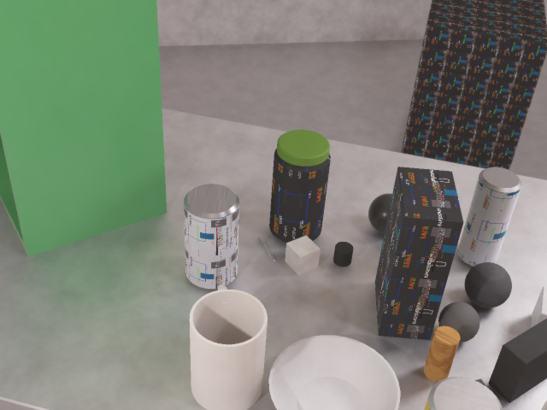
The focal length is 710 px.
The distance separating the ball at (461, 319) and the point at (308, 234) is roughly 0.237 m.
In camera coordinates, the point at (391, 247) has a depth of 0.794 m.
From the box at (528, 360) to the point at (487, 288) it is 0.131 m.
Of the box at (528, 360) and the point at (158, 105), the one nearer the lens is the box at (528, 360).
For the point at (308, 234) versus the point at (105, 335), the deeper object is the point at (308, 234).
Measured from the camera, the ball at (461, 319) is 0.812 m away.
The point at (457, 314) appears at a camera distance of 0.815 m.
Seen from the camera, the point at (451, 299) lies at a depth of 0.898 m.
